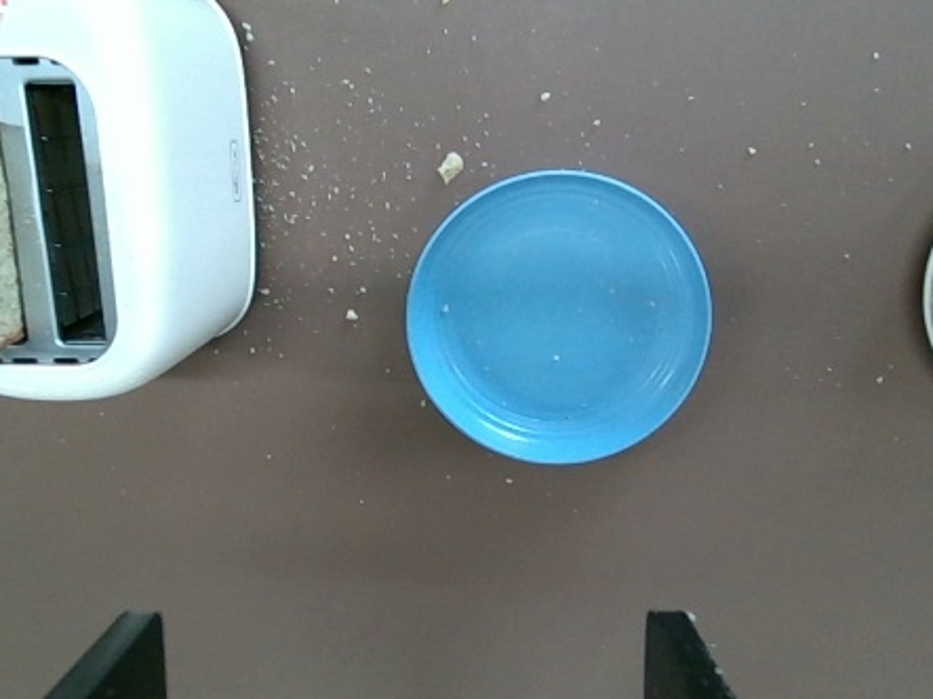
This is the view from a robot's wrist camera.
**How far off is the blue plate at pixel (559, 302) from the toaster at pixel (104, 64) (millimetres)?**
308 millimetres.

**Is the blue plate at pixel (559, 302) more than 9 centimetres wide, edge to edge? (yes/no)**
Yes.

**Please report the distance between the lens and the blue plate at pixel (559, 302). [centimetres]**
54.9 centimetres.

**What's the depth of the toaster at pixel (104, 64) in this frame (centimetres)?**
37.5 centimetres.

